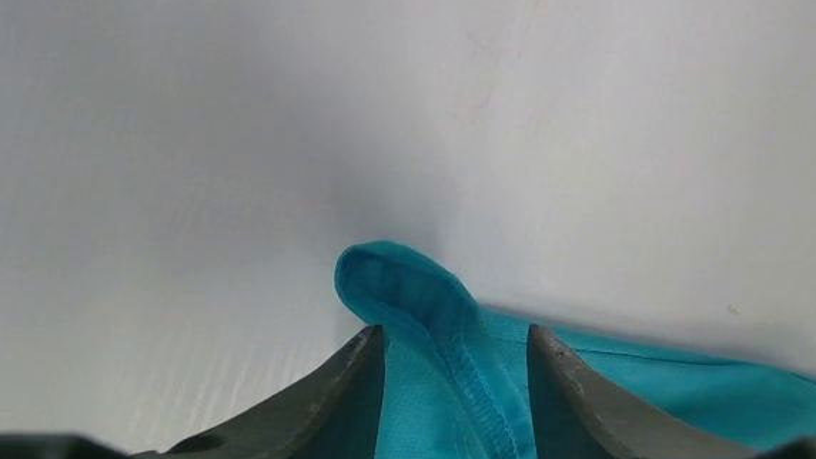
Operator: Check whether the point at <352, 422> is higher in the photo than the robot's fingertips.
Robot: no
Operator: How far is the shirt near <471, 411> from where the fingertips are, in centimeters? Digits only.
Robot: 3.9
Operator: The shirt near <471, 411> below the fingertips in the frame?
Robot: yes
